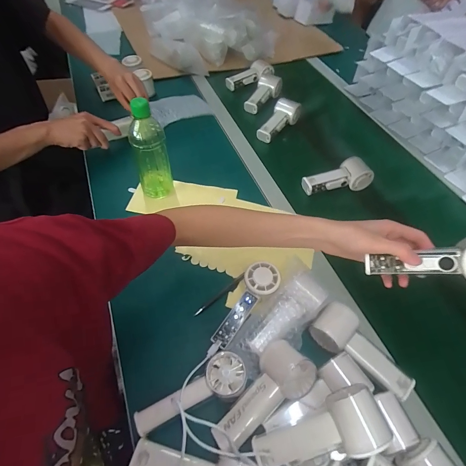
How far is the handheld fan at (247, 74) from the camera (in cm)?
92.9
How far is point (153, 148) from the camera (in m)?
0.543
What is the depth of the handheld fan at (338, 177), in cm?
67.1
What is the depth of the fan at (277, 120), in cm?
79.8
